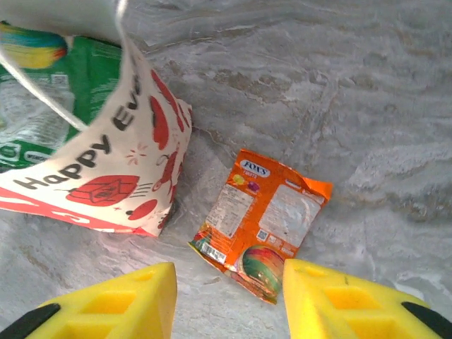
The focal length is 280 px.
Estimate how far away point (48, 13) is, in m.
0.24
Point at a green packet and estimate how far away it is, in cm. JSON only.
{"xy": [80, 78], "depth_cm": 24.2}
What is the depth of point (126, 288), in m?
0.07
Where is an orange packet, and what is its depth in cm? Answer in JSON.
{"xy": [256, 225], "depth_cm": 34.4}
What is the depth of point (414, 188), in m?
0.34
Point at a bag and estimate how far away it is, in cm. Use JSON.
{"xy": [110, 180], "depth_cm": 21.6}
